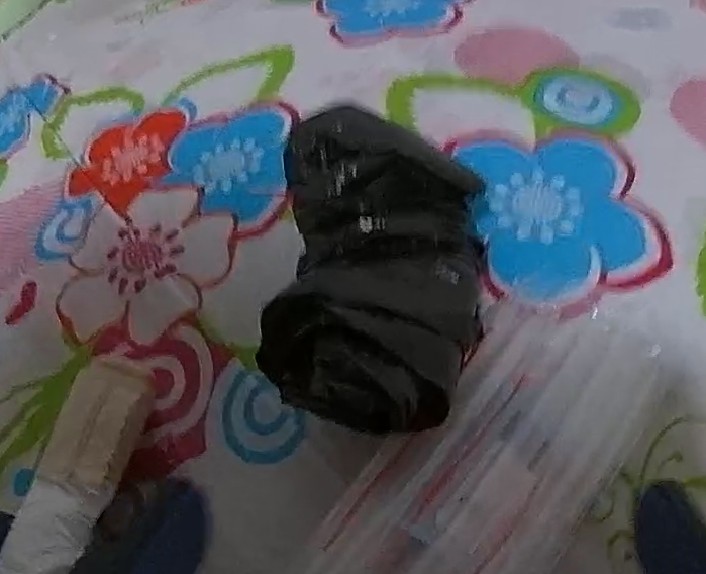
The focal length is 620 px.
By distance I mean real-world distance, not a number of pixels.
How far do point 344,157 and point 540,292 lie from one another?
0.212 feet

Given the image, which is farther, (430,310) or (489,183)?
(489,183)

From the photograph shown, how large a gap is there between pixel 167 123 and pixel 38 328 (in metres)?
0.111

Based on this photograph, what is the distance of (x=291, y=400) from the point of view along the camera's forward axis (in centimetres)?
12.3

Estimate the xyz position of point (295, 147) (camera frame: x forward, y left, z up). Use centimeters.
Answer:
(16.9, 1.6, 3.9)

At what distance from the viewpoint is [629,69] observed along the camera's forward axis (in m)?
0.235

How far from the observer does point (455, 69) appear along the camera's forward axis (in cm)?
25.0

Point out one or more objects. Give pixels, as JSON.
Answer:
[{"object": "clear plastic roll", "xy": [474, 517]}]

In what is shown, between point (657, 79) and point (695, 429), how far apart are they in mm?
163

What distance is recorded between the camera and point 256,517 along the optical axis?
5.44 inches

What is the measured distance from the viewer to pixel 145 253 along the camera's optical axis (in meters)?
0.205

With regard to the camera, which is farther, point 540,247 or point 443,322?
point 540,247

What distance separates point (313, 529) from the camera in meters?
0.133

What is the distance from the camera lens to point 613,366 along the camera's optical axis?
0.473 ft

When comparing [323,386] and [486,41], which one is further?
[486,41]

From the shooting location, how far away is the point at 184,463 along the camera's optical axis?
15.1 cm

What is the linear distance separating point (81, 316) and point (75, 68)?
211 millimetres

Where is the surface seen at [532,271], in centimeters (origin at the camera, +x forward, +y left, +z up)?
(17.2, -5.1, 0.5)
